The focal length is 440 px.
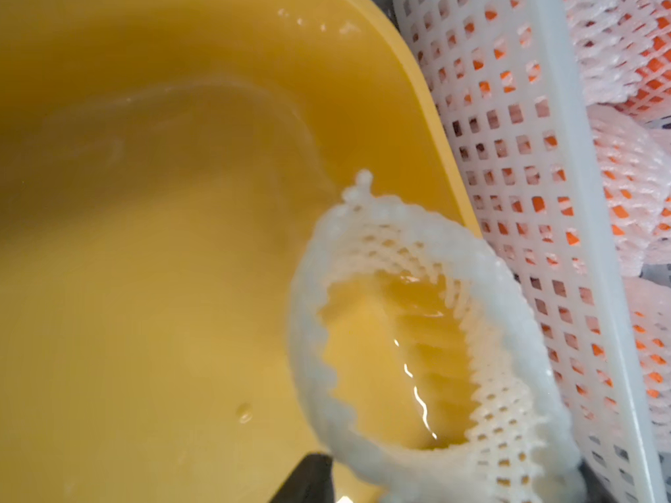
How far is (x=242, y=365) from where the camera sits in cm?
17.3

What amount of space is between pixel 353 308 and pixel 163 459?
0.08m

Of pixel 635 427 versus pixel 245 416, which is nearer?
pixel 635 427

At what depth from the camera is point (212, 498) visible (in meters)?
0.17

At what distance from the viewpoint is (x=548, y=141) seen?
0.397 feet

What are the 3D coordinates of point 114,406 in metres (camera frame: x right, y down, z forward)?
(-0.065, 0.044, 0.156)

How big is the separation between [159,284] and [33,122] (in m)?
0.05

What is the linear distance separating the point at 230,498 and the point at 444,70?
16.8 cm

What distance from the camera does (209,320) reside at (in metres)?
0.17

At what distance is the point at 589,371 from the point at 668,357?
6.4cm

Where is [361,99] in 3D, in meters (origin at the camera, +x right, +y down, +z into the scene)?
(0.009, -0.047, 0.145)

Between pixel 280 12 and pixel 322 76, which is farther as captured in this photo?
pixel 322 76

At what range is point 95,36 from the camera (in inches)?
4.66

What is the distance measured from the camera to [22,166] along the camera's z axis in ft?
0.48

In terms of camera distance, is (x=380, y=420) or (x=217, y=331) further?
(x=380, y=420)

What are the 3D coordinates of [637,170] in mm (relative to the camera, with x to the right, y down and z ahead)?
(118, -30, 152)

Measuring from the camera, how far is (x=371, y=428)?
197 mm

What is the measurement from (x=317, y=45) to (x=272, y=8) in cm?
1.6

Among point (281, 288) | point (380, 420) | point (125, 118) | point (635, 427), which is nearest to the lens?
point (635, 427)

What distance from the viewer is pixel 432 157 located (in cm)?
13.3

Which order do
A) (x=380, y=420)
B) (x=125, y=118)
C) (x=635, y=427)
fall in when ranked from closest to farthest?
(x=635, y=427)
(x=125, y=118)
(x=380, y=420)

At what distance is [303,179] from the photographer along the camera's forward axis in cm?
18.1

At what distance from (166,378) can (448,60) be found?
5.68 inches
